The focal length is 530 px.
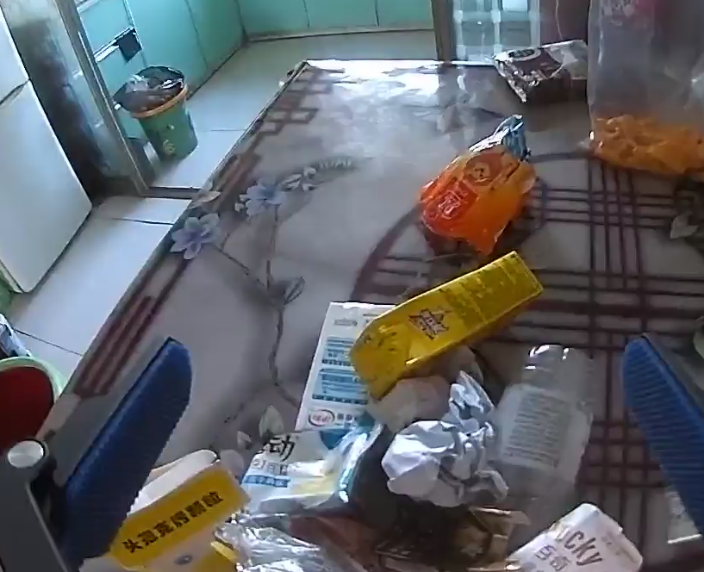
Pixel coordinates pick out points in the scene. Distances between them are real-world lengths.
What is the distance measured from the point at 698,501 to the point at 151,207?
2.046 m

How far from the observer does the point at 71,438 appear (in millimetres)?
81

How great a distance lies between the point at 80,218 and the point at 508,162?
189.9 centimetres

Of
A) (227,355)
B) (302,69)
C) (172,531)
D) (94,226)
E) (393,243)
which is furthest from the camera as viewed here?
(94,226)

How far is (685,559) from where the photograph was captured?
0.824 feet

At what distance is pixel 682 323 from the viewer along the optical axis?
1.186 feet

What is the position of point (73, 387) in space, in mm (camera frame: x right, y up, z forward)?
(-258, -103, 440)

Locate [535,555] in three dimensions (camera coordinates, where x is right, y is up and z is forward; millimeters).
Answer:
(89, -145, 240)

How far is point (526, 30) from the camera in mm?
1105

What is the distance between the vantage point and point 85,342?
1.511 m

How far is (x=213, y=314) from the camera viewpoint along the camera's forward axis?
0.472 meters

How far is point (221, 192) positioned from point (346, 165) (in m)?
0.149

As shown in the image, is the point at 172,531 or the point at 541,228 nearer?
the point at 172,531

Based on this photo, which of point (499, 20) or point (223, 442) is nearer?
point (223, 442)

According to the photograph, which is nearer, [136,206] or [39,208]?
[39,208]

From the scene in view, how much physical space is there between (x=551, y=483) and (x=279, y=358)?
23.5 cm

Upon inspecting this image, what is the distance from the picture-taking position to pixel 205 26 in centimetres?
247.8

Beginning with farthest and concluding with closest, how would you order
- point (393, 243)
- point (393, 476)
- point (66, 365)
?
1. point (66, 365)
2. point (393, 243)
3. point (393, 476)

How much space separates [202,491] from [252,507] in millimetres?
96

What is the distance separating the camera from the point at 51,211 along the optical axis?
5.720 ft

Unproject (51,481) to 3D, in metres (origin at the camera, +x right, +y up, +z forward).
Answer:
(-0.049, -0.034, 0.072)

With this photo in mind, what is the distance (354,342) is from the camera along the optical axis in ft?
1.224

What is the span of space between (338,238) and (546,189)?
0.211 meters
